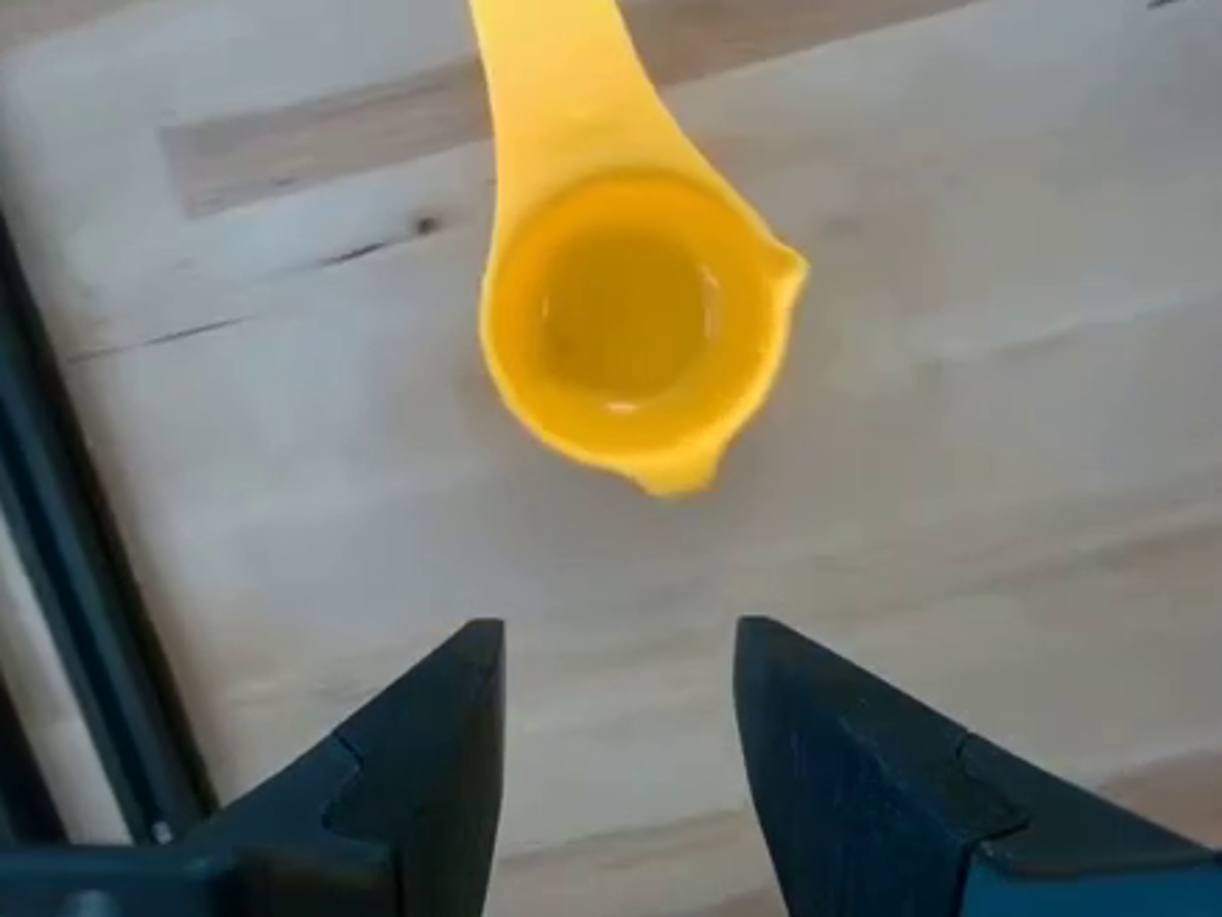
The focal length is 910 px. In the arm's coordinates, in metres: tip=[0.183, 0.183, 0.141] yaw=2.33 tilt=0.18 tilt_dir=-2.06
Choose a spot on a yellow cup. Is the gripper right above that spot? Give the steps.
Yellow cup: at (633, 317)
Spot straight below the gripper: (616, 475)
Error right in the picture ≈ 0.004 m
Error up in the picture ≈ 0.045 m
Picture right, in the arm's axes = (cos(yaw), sin(yaw)) = (cos(2.33), sin(2.33)) = (-0.688, 0.725)
Picture up, in the arm's axes = (-sin(yaw), cos(yaw)) = (-0.725, -0.688)
Move = error right × picture right + error up × picture up = 0.004 × (-0.688, 0.725) + 0.045 × (-0.725, -0.688) = (-0.035, -0.028) m
Target = tip + move = (0.183, 0.183) + (-0.035, -0.028) = (0.148, 0.155) m
Length of the move = √((-0.035)² + (-0.028)²) = 0.045 m
Lined up (within 0.02 m)? 0.045 ≥ 0.02, so no
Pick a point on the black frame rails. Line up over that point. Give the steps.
Black frame rails: at (15, 431)
Spot straight below the gripper: (616, 475)
Error right in the picture ≈ -0.167 m
Error up in the picture ≈ 0.015 m
Picture right, in the arm's axes = (cos(yaw), sin(yaw)) = (cos(2.33), sin(2.33)) = (-0.688, 0.725)
Picture up, in the arm's axes = (-sin(yaw), cos(yaw)) = (-0.725, -0.688)
Move = error right × picture right + error up × picture up = -0.167 × (-0.688, 0.725) + 0.015 × (-0.725, -0.688) = (0.104, -0.131) m
Target = tip + move = (0.183, 0.183) + (0.104, -0.131) = (0.287, 0.052) m
Length of the move = √(0.104² + (-0.131)²) = 0.167 m
Lined up before the move (within 0.02 m)? 0.167 ≥ 0.02, so no
